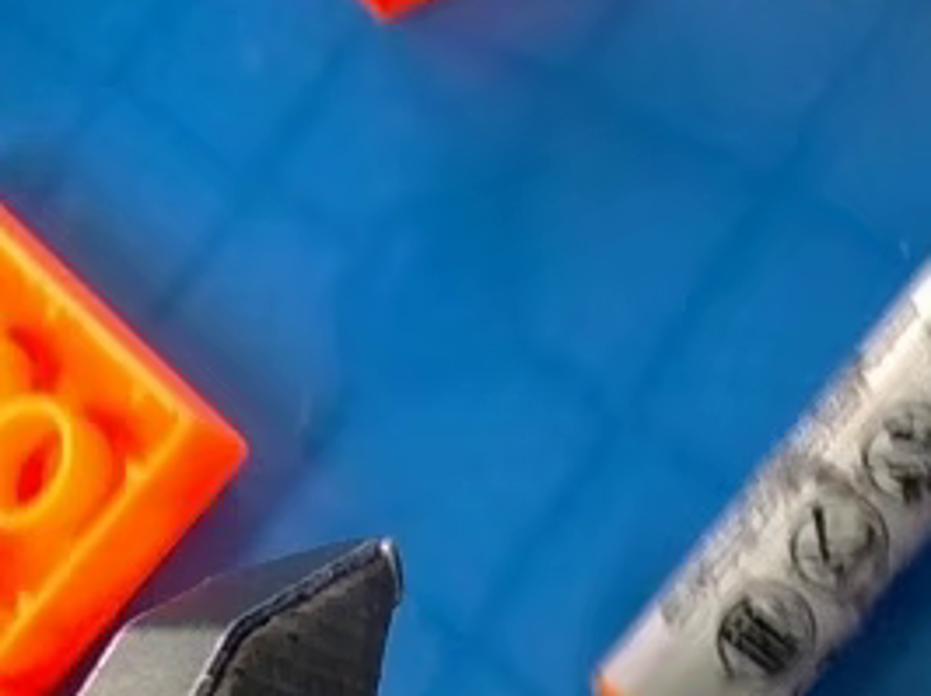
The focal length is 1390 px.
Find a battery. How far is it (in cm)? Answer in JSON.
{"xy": [782, 582], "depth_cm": 10.8}
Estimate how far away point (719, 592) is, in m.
0.109
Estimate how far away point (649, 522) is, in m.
0.121
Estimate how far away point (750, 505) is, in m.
0.112
